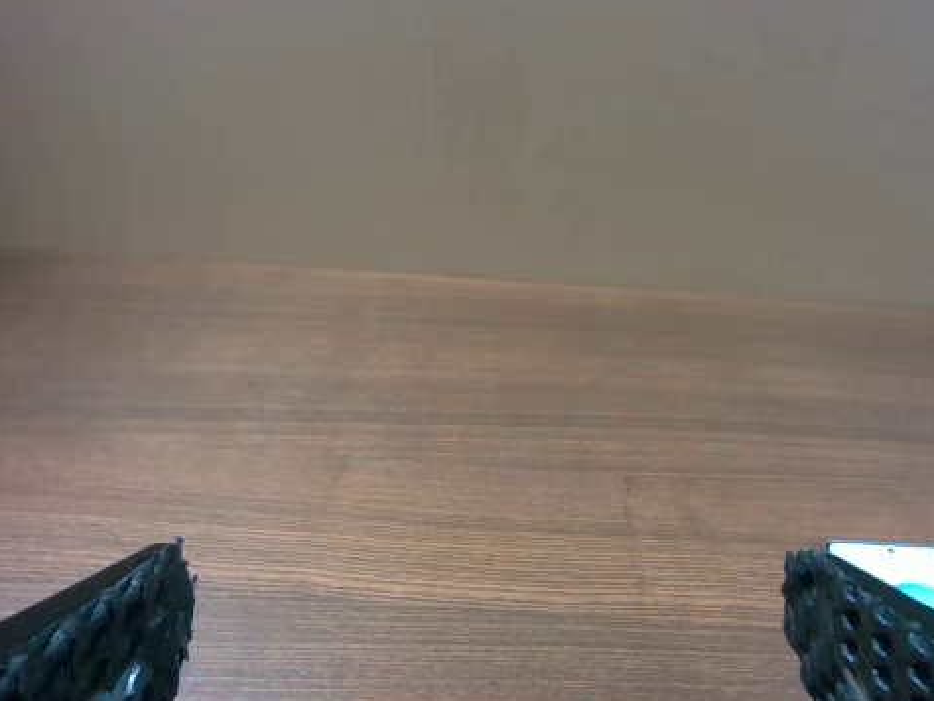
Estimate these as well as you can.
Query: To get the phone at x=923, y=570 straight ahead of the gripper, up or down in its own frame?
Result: down
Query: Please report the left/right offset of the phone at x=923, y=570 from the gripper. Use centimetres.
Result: right by 21.6 centimetres
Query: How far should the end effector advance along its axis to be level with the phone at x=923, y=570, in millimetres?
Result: ~172 millimetres
